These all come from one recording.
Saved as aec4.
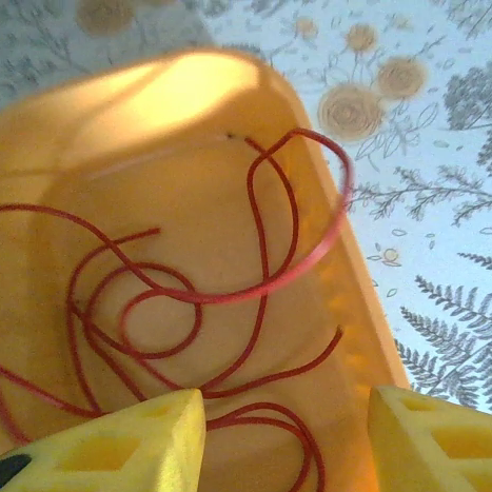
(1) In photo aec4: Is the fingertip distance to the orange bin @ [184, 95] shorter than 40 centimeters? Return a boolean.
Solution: True
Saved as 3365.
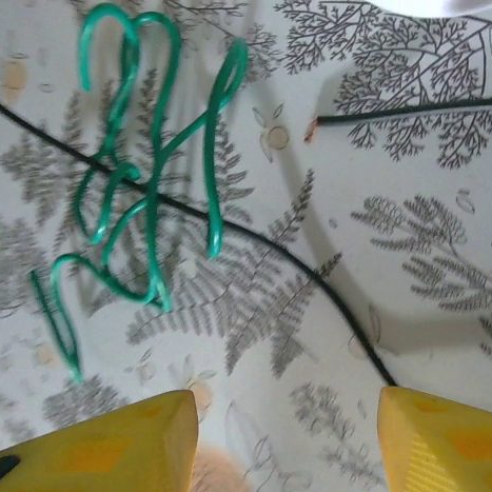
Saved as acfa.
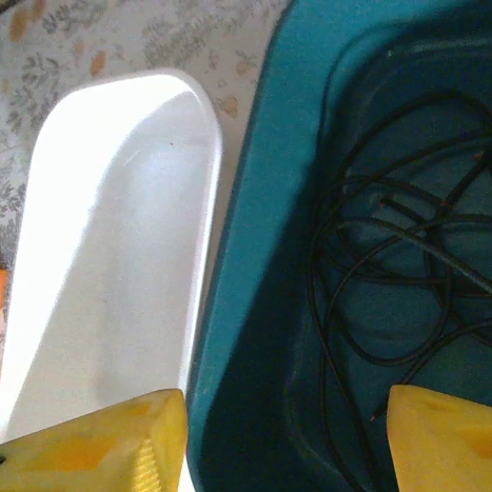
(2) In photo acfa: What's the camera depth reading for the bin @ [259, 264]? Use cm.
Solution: Depth: 18.7 centimeters.
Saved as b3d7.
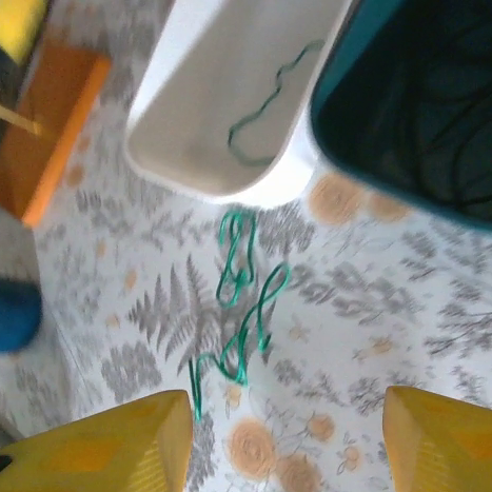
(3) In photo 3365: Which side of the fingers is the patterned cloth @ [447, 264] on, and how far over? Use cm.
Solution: That's 4.8 centimeters to the right.
